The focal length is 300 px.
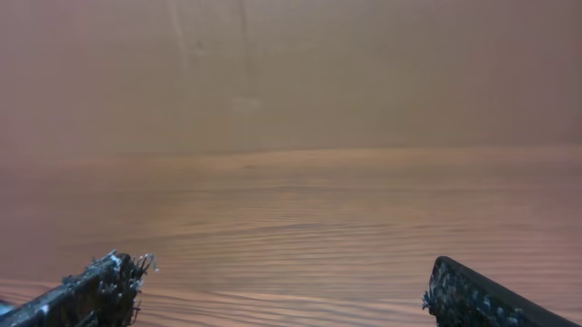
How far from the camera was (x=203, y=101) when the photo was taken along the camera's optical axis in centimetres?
63.0

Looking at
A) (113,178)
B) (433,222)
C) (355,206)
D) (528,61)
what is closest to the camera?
(433,222)

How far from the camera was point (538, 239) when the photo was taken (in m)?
0.337

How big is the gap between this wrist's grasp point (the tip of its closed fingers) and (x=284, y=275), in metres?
0.251

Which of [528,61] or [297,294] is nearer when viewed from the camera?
[297,294]

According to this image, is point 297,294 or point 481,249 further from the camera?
point 481,249

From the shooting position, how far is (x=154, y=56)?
1.988 ft

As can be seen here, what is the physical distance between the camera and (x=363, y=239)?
368 millimetres

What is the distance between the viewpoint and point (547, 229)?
13.78 inches

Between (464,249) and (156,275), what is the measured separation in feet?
1.180

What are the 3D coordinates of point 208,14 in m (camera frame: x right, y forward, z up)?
(-0.152, 0.559, 0.281)

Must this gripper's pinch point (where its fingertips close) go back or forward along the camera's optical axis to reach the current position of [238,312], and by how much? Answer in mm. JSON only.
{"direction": "forward", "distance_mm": 198}

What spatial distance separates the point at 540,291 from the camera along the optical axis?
279 mm

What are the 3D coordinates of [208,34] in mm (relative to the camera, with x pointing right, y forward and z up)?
(-155, 574, 250)

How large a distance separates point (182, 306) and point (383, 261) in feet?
0.731

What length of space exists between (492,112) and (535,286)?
0.377 metres

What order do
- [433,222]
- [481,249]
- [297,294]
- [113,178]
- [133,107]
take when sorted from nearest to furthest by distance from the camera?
1. [297,294]
2. [481,249]
3. [433,222]
4. [113,178]
5. [133,107]

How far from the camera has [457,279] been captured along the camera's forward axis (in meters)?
0.081

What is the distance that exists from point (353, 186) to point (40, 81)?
0.731m

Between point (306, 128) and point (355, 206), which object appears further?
point (306, 128)

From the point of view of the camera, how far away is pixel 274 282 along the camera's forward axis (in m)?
0.321

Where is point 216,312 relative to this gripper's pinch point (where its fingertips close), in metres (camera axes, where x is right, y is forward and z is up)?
(-0.071, 0.199, -0.117)

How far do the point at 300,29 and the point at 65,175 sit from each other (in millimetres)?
590

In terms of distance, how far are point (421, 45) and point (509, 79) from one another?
0.172 meters

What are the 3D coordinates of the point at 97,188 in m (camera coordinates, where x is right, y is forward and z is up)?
(-0.372, 0.571, -0.052)

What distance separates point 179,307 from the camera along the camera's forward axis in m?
0.305

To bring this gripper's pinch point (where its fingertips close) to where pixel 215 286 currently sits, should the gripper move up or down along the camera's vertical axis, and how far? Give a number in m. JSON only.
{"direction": "down", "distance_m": 0.103}
